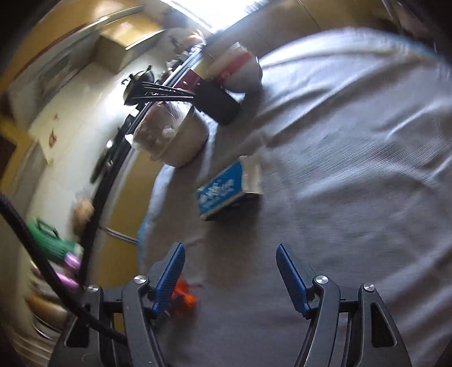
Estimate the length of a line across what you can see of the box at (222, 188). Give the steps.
True size ≈ 9.8 cm
Edge pixels: (197, 200), (260, 171)
Apparent size = √((260 - 197)² + (200 - 171)²) = 69 px
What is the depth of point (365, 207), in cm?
12.1
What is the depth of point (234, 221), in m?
0.231
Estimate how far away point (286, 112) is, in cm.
24.5
